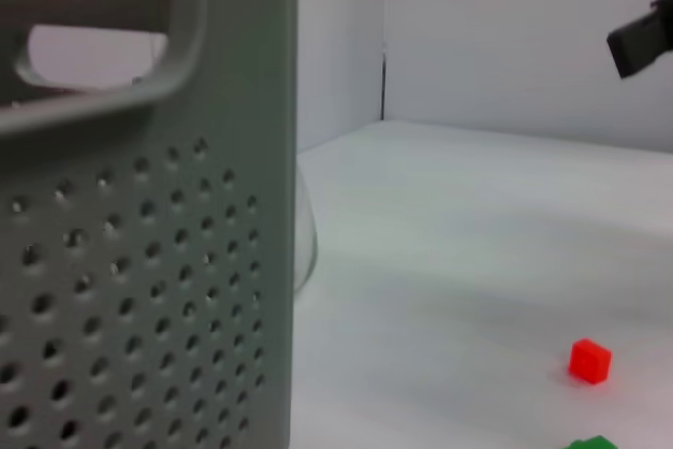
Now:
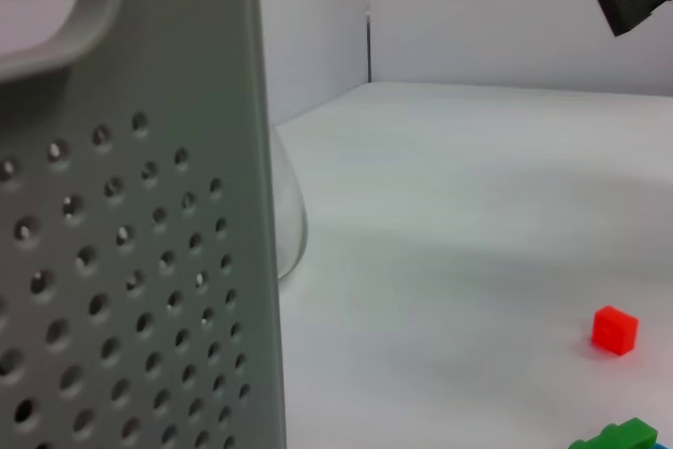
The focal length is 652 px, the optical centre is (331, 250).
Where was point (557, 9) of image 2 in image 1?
[564, 63]
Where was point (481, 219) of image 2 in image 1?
[478, 254]
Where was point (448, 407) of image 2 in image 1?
[434, 418]
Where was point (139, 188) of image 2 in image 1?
[194, 199]
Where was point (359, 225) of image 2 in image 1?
[364, 250]
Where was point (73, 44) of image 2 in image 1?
[164, 87]
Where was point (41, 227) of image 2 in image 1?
[121, 224]
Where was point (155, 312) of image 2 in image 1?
[197, 301]
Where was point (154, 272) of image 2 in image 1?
[200, 269]
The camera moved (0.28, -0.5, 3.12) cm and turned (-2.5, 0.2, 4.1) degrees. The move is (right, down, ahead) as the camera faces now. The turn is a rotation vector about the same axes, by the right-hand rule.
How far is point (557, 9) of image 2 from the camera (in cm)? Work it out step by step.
In image 1: (564, 63)
Lens distortion: small
Corrected for the turn = (564, 63) rotated by (2.5, -0.2, -4.1) degrees = (550, 16)
Parallax in x = 550 − 557 = -7 px, too small to triangulate
Depth ≈ 69.9 cm
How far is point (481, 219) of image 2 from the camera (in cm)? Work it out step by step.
In image 1: (478, 254)
Lens distortion: small
Corrected for the turn = (478, 254) rotated by (2.5, -0.2, -4.1) degrees = (475, 215)
Parallax in x = 475 − 481 = -6 px, too small to triangulate
Depth ≈ 42.3 cm
